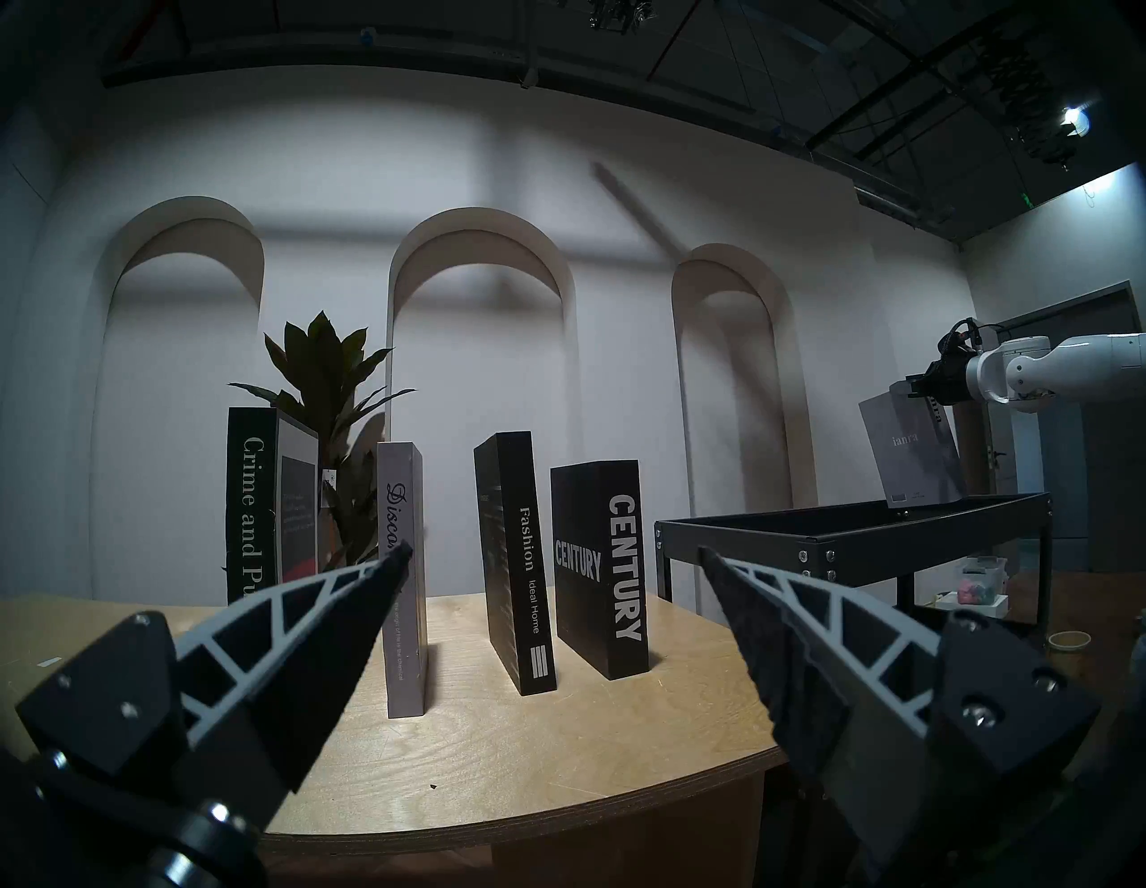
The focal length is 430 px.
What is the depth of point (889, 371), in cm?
246.1
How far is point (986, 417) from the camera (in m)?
2.77
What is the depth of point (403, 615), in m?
0.36
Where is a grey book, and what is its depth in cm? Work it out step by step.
Location: (399, 460)
Endpoints: (398, 442), (407, 716)
Apparent span = sqrt((407 - 398)^2 + (716 - 442)^2) = 274 px
True span: about 23.8 cm
Depth = focal length * true span / apparent span = 430 * 23.8 / 274 = 37.4 cm
